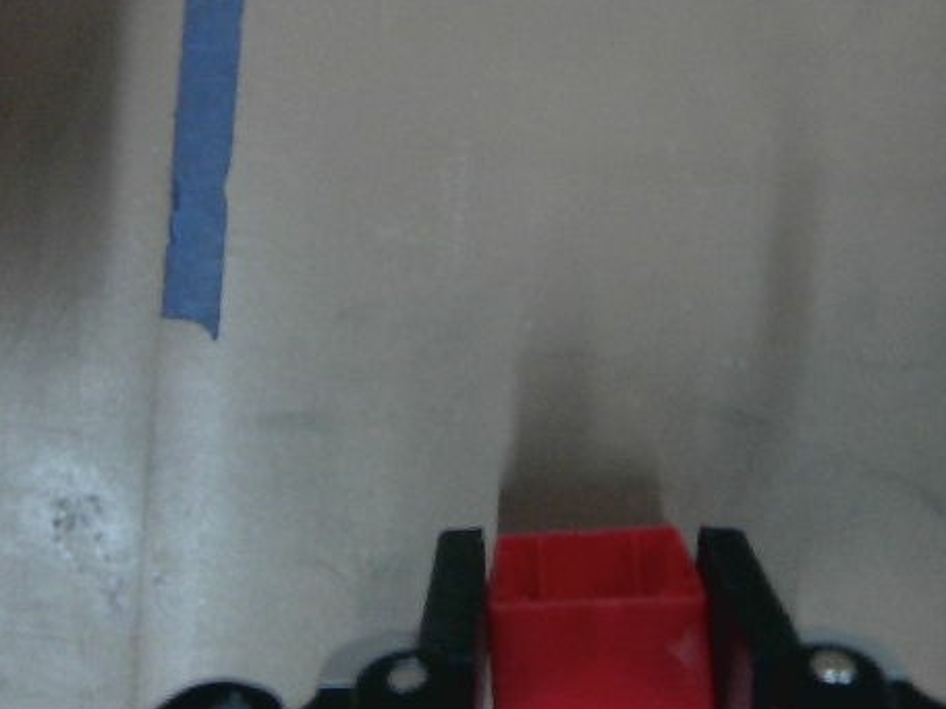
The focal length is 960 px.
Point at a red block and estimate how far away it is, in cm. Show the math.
Position in the image: (600, 618)
Edge pixels: (492, 642), (705, 630)
Size in pixels = √((705 − 492)² + (642 − 630)²) = 213 px
Real size ≈ 3.0 cm
Distance = focal length × real size / size in pixels = 960 × 3.0 / 213 = 13.5 cm
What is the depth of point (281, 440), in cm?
16.7
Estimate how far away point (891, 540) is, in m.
0.165
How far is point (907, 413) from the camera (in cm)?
16.4
